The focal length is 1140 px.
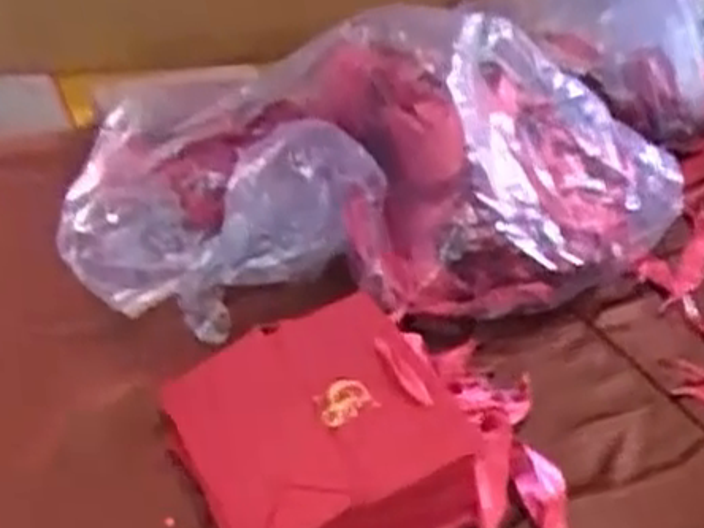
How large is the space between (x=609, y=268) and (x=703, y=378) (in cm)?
12.1

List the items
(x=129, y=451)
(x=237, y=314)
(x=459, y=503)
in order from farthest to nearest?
1. (x=237, y=314)
2. (x=129, y=451)
3. (x=459, y=503)

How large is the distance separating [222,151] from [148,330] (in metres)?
0.171

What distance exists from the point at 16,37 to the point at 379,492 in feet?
2.158

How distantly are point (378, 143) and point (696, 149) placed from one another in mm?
349

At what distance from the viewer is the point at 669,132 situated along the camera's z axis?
3.358 feet

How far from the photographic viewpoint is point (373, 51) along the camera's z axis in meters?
0.791

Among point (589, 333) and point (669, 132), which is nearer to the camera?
point (589, 333)

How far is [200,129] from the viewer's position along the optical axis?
74.1cm

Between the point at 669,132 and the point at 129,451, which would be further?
the point at 669,132

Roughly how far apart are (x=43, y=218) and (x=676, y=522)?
0.452m

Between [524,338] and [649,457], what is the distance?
12.2 cm

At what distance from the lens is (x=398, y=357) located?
2.148 feet

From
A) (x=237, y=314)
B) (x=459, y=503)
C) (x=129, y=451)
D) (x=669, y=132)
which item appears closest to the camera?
(x=459, y=503)

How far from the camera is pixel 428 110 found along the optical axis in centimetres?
79.3

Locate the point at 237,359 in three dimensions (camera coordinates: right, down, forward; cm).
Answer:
(-6.7, 5.6, 66.4)

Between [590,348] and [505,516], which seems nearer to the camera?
[505,516]

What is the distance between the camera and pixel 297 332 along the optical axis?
675 millimetres

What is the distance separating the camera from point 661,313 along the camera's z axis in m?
0.850

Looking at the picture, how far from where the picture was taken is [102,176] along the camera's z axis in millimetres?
747

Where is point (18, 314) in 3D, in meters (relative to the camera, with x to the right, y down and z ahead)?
(-0.218, 0.033, 0.740)

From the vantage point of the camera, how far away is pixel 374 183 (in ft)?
2.394

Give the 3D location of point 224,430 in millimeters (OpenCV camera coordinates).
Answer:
(-73, 95, 643)
